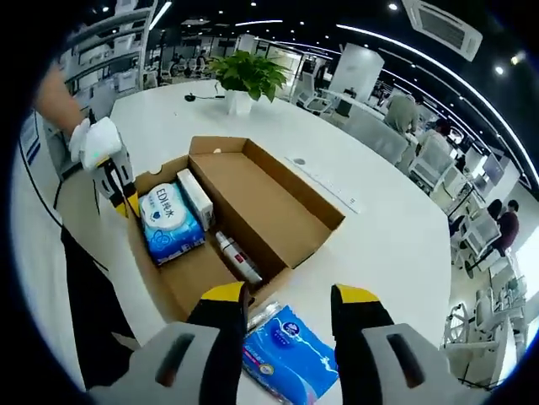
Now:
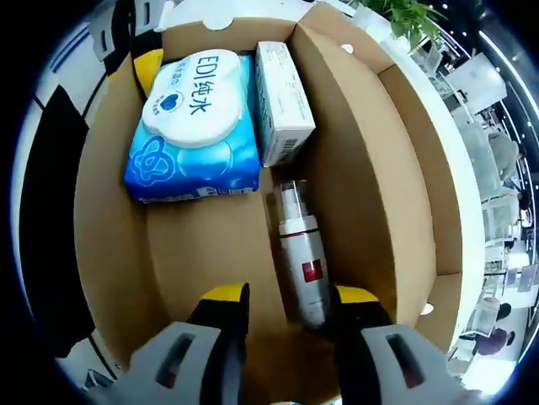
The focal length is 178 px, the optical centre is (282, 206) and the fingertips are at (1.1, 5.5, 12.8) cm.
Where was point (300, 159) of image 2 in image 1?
[217, 220]
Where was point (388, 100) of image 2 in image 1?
[248, 163]
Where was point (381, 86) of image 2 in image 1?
[243, 158]
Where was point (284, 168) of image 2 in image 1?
[212, 227]
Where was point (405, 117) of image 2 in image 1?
[261, 164]
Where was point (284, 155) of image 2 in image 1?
[209, 221]
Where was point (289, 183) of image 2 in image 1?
[216, 230]
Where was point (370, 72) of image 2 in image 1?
[236, 154]
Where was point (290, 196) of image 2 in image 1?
[218, 234]
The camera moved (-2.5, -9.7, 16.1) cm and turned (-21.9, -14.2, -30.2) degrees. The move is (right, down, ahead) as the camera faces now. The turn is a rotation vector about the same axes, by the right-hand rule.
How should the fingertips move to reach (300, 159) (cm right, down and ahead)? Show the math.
Same point in image 1: (217, 220)
Lens distortion: too large to triangulate
Depth by eye ≈ 14.8 cm
Right of the camera = (x - centre x) · depth / focal length = (300 - 282) · 14.8 / 178 = 1.5 cm
Down from the camera = (y - centre y) · depth / focal length = (159 - 206) · 14.8 / 178 = -3.9 cm
Offset = (right, down, depth) - fingertips = (1.5, -3.9, 14.8) - (1.1, 5.5, 12.8) = (0.4, -9.4, 2.0) cm
Is that point where the fingertips would close? no
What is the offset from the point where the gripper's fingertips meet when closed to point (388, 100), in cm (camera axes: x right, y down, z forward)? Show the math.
Same point in image 1: (248, 163)
Lens distortion: too large to triangulate
Depth by eye ≈ 16.0 cm
Right of the camera ≈ 12.9 cm
Down from the camera ≈ -12.9 cm
Offset = (right, down, depth) - fingertips = (12.9, -12.9, 16.0) - (1.1, 5.5, 12.8) = (11.8, -18.4, 3.2) cm
Is that point where the fingertips would close? no
